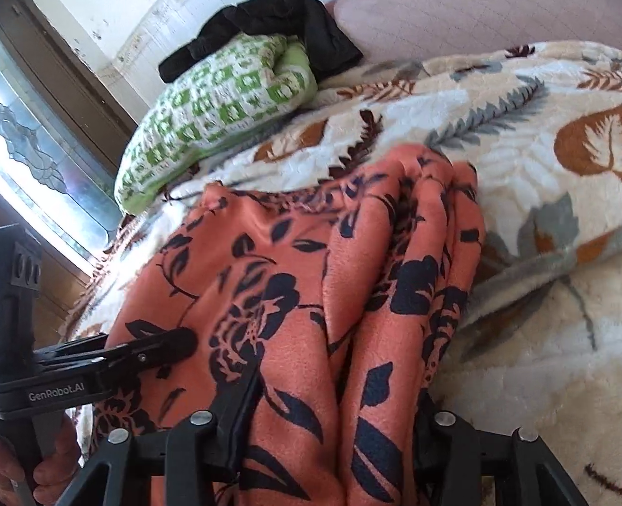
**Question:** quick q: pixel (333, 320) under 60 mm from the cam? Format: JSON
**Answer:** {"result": false}

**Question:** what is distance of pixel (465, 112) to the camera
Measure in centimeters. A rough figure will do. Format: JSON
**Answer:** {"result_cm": 26}

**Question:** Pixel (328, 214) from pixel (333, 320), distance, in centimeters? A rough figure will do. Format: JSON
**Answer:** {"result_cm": 8}

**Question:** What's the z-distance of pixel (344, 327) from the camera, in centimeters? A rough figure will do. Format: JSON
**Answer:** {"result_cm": 9}

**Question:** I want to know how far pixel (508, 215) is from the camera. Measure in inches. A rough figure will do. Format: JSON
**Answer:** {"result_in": 6}

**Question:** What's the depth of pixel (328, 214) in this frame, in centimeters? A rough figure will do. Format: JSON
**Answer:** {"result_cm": 16}

